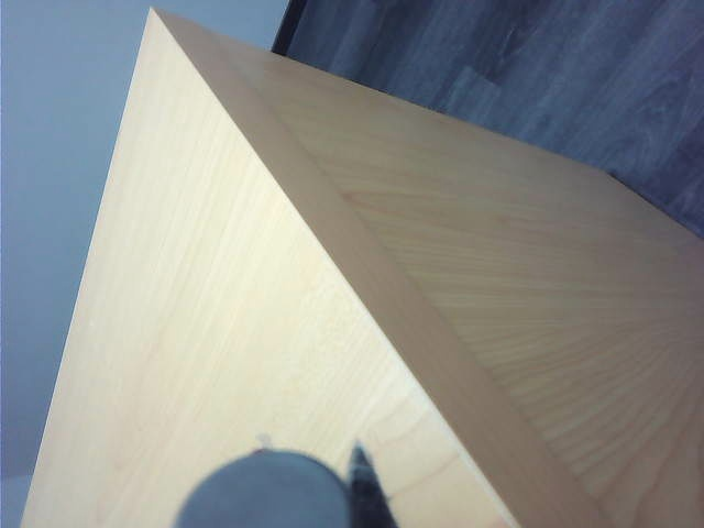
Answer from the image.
**Question:** is pixel (644,234) further away than 10 inches from cam
**Answer:** Yes

**Question:** What's the 3D distance pixel (471,55) to pixel (241,394)? In inches, please. Tell me briefly.
**Answer:** Measured in 3D, the distance from pixel (471,55) to pixel (241,394) is 40.2 inches.

**Question:** Tell me if pixel (215,460) is nearer to the camera than 4 inches.
**Answer:** No

